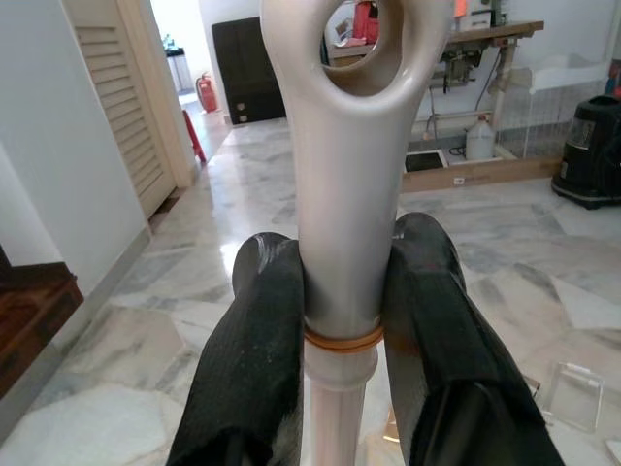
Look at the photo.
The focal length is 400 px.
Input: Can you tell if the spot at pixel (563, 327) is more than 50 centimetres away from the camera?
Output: Yes
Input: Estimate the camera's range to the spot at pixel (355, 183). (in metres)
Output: Maybe 0.071 metres.
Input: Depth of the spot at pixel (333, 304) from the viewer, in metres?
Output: Roughly 0.088 metres.
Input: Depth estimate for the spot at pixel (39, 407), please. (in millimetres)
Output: 1127 millimetres.
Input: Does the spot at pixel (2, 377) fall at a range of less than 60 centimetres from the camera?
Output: No
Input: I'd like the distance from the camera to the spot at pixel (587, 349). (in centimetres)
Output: Approximately 104.7 centimetres.
